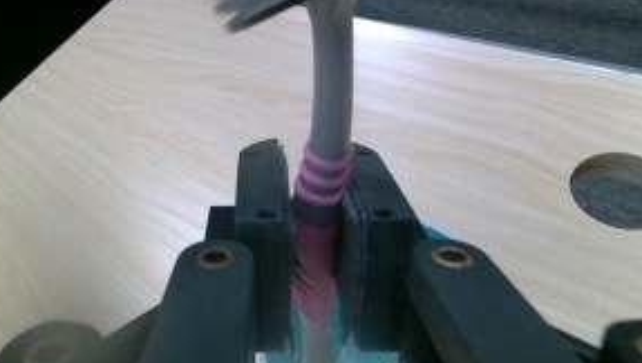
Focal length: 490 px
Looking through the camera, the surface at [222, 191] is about thirty-six centimetres away.
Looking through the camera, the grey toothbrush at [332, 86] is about eight centimetres away.
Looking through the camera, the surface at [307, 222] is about nine centimetres away.
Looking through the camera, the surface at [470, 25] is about one hundred thirty-two centimetres away.
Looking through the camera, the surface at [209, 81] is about forty-three centimetres away.
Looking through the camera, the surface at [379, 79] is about thirty-eight centimetres away.
